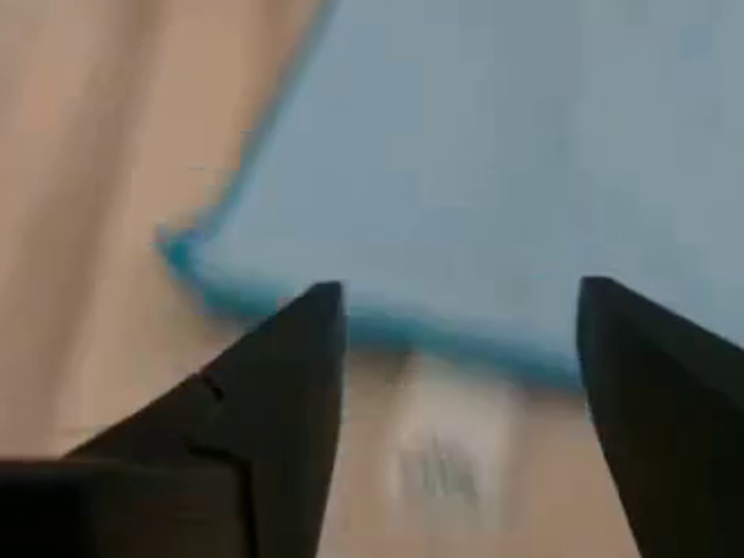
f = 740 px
[request] how far forward along the gripper's axis is the small sewn tag at pixel column 459, row 404 relative to the finger tips
Report lengths in m. Round it. Return JSON.
[reply] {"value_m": 0.04}
[request] Should the hand be moved left or right to match up with the blue towel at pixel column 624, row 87? Return JSON.
[reply] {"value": "right"}
[request] What is the remaining forward travel for the fingers to reach the blue towel (m)? Round it. Return JSON.
[reply] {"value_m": 0.13}
[request] In the end effector frame, what up/down move lines me up with the small sewn tag at pixel column 459, row 404 (m)? Round it. Return JSON. Use signs: + is down.
[reply] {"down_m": 0.05}
